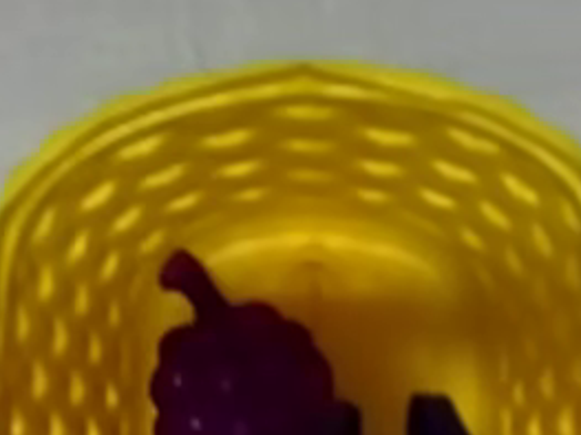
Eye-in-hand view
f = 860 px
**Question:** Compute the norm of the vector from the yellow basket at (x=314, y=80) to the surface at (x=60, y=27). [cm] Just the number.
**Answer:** 17.4

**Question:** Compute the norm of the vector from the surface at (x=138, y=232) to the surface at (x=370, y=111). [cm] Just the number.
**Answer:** 9.4

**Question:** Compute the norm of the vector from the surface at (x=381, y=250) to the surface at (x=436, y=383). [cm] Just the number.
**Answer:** 5.5

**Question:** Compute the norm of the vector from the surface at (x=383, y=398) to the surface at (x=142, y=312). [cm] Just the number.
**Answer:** 9.6

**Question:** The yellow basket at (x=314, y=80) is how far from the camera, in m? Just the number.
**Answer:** 0.244

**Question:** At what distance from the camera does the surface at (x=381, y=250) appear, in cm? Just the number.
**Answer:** 32.9

